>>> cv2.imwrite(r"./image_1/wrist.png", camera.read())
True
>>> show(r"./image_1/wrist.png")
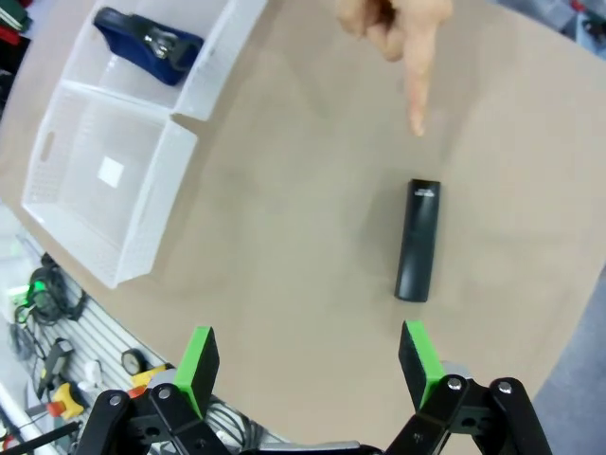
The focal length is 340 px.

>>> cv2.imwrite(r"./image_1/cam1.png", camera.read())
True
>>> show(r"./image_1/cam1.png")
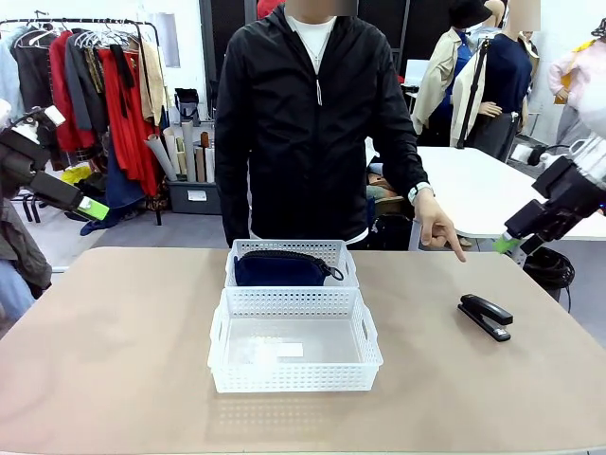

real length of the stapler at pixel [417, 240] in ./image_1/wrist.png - 11.2 cm
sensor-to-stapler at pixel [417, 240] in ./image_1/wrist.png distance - 29.8 cm
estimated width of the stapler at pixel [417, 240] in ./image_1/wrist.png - 3.1 cm
